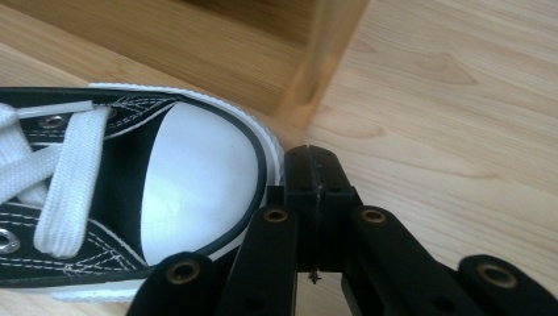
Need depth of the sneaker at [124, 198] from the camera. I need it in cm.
10.0
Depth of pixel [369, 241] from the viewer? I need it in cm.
6.3
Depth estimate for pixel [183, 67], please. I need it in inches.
6.7
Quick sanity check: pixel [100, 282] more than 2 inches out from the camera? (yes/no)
Yes.
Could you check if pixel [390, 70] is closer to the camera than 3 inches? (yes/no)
No.
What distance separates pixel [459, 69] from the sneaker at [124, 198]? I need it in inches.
8.2
